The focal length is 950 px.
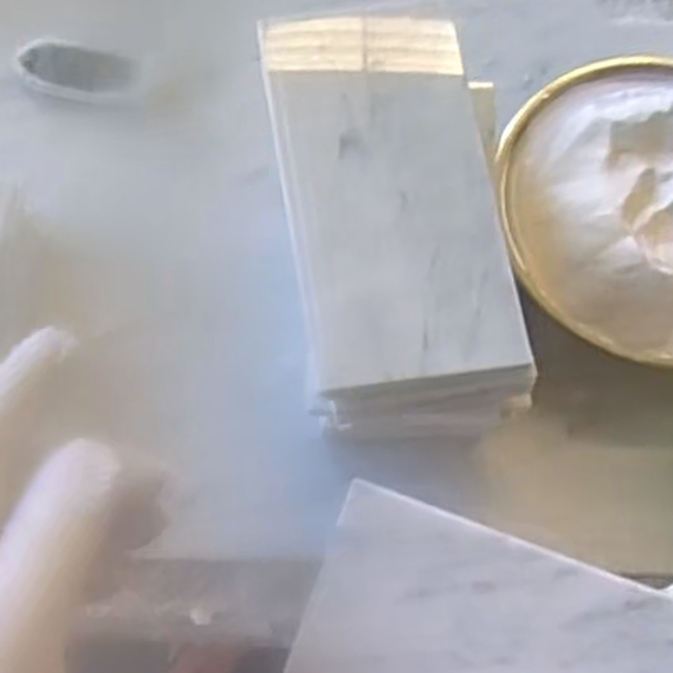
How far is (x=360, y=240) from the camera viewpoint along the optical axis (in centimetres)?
34.6

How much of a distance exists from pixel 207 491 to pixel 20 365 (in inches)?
6.63

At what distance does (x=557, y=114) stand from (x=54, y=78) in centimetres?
25.0

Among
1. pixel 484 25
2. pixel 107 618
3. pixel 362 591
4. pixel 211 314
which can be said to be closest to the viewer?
pixel 362 591

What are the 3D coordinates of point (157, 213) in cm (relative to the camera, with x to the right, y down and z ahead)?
(-9.0, -6.2, 47.1)

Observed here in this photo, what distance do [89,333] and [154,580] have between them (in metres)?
0.120

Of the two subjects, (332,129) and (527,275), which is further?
(527,275)

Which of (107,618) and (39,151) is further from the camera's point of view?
(39,151)

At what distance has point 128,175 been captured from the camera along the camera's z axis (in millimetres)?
474

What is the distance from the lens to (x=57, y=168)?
0.470m

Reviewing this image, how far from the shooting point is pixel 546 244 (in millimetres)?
431

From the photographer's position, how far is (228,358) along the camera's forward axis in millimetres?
452

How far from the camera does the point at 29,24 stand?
49.4cm

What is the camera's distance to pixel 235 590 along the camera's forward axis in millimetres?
422

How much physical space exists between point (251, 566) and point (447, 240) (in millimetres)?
177

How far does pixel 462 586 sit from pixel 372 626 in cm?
3.2

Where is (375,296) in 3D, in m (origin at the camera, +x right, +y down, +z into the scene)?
(0.013, -0.014, 0.342)

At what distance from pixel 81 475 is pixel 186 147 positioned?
24.7cm

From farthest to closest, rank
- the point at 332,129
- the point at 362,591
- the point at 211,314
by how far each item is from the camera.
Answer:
1. the point at 211,314
2. the point at 332,129
3. the point at 362,591

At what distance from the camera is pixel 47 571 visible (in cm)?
26.4

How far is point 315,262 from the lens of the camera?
1.125 feet

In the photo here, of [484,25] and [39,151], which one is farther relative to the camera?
[484,25]

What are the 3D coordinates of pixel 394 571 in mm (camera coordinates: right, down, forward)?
(18, 77, 310)
